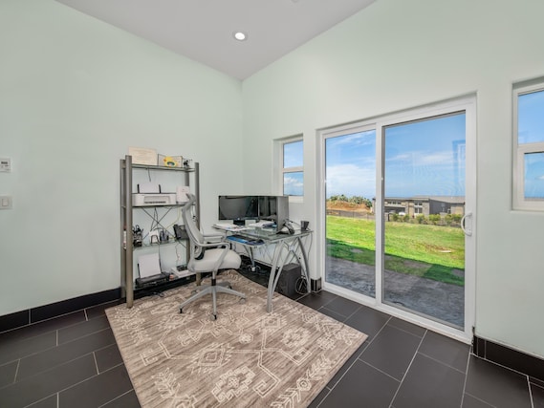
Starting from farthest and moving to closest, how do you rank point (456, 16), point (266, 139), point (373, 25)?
point (266, 139) → point (373, 25) → point (456, 16)

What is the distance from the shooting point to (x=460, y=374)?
1.58 m

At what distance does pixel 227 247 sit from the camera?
102 inches

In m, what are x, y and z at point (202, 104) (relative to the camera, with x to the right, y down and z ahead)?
(-1.07, -1.55, 3.58)

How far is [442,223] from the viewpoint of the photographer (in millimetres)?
2094

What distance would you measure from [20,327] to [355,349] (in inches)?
126

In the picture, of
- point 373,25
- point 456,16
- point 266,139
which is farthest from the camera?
point 266,139

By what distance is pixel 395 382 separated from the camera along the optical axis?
1.54 metres

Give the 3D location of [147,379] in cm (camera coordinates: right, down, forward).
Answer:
(-87, 124, 163)

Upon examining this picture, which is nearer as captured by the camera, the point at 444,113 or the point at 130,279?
the point at 444,113

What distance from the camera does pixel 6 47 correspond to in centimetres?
227

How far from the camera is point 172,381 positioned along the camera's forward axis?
161 centimetres

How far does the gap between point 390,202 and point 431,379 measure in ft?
5.07

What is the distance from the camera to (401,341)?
77.1 inches

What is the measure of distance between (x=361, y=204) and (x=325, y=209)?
1.70 ft

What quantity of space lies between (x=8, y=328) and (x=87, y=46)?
3.02 meters

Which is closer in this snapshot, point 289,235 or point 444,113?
point 444,113

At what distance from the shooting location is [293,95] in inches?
125

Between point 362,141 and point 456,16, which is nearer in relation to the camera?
point 456,16

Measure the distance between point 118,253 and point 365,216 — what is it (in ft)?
10.1

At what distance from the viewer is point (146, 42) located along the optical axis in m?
3.05

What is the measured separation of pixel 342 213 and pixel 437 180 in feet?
3.59

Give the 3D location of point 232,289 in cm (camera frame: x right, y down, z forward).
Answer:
(-52, 116, 309)
